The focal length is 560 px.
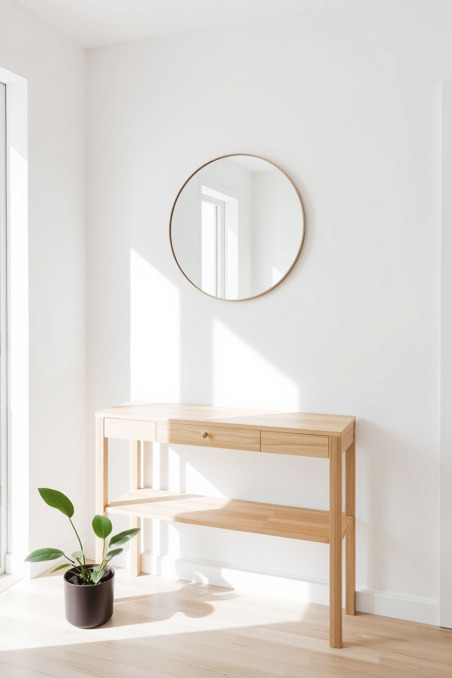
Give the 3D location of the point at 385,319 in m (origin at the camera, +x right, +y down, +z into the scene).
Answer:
(0.67, -0.08, 2.35)

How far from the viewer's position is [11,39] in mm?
2414

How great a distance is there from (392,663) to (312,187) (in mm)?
1899

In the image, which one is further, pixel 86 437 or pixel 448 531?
pixel 86 437

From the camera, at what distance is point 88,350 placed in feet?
9.62

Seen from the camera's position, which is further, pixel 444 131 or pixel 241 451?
pixel 241 451

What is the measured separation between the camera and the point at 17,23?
2.44 metres

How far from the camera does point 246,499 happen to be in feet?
8.45

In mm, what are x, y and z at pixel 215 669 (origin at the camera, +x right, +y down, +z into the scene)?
(-36, 1166, 1962)

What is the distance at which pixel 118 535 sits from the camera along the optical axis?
225 centimetres

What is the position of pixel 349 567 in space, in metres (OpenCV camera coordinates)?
(0.53, 0.98, 2.37)

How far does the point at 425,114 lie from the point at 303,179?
55 centimetres

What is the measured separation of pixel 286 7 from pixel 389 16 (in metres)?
0.44

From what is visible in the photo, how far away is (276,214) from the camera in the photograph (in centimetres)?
250

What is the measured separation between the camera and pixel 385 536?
7.75 feet

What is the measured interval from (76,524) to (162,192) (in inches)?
69.3

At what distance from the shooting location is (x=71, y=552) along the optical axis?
2.83 metres

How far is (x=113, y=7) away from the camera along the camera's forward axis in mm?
2457

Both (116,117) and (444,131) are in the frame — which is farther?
(116,117)

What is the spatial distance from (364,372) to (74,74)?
2.05m

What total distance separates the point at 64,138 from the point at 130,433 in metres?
1.50
